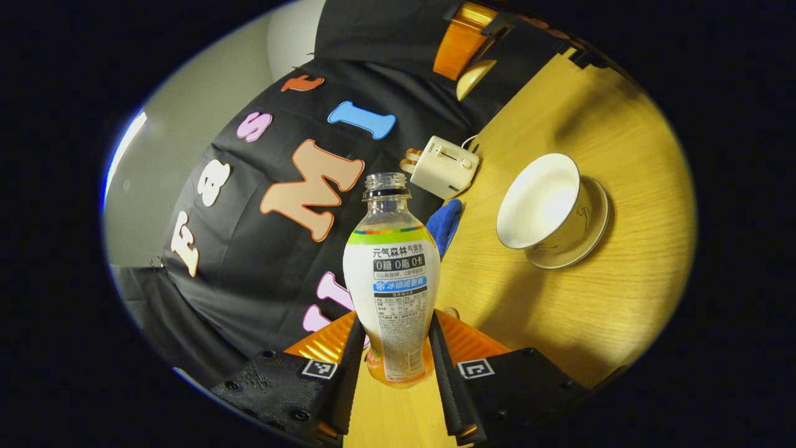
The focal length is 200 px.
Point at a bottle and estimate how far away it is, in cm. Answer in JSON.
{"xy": [390, 254], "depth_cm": 9.1}
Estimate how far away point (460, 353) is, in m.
0.077
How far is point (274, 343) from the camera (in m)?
0.541
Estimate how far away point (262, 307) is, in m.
0.571
